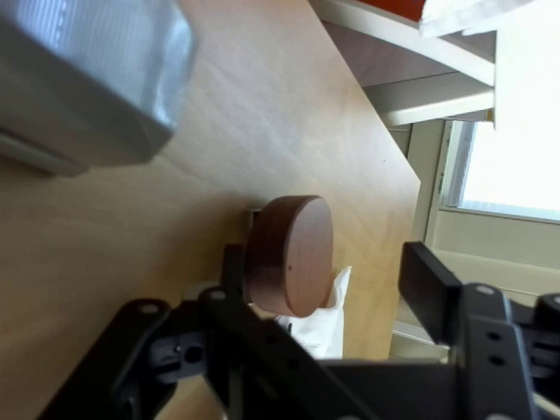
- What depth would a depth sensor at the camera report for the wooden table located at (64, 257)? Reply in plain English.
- Along the camera's viewing axis, the wooden table located at (64, 257) is 10.7 centimetres out.
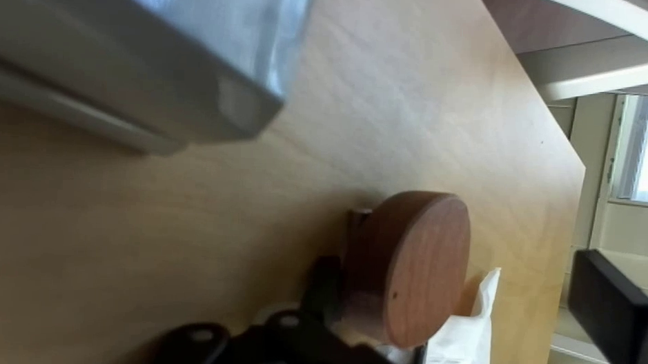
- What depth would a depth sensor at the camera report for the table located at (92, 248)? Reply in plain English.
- Along the camera's viewing axis, the table located at (92, 248) is 10.1 centimetres out.
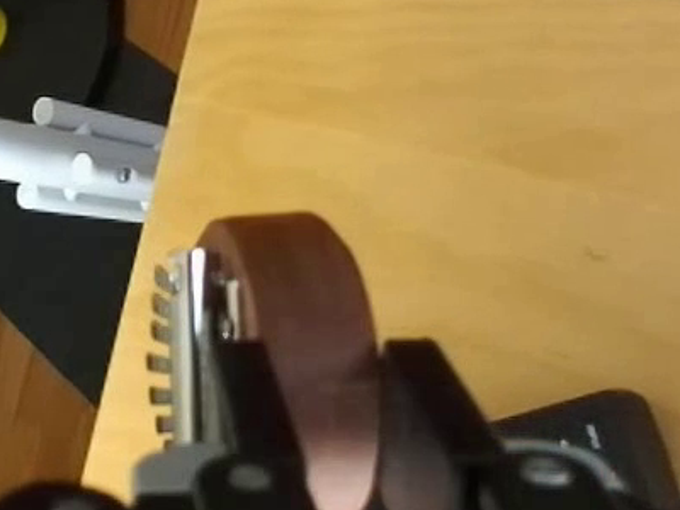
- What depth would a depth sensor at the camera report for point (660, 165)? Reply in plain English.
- Along the camera's viewing axis, point (660, 165) is 37.8 centimetres out.
